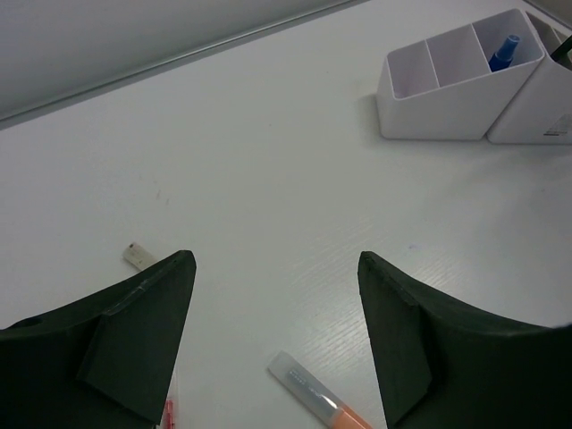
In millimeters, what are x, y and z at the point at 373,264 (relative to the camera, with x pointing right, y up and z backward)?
(30, -16, -124)

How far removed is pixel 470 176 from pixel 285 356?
12.85 inches

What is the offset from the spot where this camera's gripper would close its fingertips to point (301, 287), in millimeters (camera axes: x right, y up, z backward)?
(20, -57, -231)

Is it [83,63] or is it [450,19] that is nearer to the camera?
[83,63]

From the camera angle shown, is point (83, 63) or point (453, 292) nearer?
point (453, 292)

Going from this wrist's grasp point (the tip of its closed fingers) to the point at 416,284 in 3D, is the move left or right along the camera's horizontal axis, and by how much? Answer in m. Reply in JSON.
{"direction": "right", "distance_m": 0.044}

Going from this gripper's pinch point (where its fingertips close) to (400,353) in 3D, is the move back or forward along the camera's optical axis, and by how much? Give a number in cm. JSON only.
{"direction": "back", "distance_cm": 5.6}

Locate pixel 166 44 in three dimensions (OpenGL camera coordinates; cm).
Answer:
(-20.9, 30.0, -59.4)

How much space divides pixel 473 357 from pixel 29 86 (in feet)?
2.26

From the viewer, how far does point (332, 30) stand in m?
0.60

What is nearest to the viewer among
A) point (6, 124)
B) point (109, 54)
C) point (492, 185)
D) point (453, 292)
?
point (453, 292)

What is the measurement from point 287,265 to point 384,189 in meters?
0.16

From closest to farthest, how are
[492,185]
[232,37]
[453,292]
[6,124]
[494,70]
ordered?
[453,292], [494,70], [492,185], [6,124], [232,37]

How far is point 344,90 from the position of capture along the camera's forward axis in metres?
0.53

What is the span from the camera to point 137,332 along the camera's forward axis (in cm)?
9.5

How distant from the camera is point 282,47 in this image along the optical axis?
0.58 metres

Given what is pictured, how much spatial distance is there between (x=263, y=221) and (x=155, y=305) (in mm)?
314

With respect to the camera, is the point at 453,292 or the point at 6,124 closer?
the point at 453,292

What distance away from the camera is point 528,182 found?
44.9cm

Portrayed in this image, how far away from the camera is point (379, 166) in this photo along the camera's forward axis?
0.46 metres

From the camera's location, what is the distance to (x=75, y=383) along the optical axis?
0.223ft

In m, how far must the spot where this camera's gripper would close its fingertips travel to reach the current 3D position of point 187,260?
0.04

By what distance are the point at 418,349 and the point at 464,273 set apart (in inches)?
13.85

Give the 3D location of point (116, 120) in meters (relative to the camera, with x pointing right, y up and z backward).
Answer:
(-0.250, 0.144, -0.504)

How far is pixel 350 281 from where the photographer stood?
0.38 m

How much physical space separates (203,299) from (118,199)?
0.18 metres

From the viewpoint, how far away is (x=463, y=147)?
47.7cm
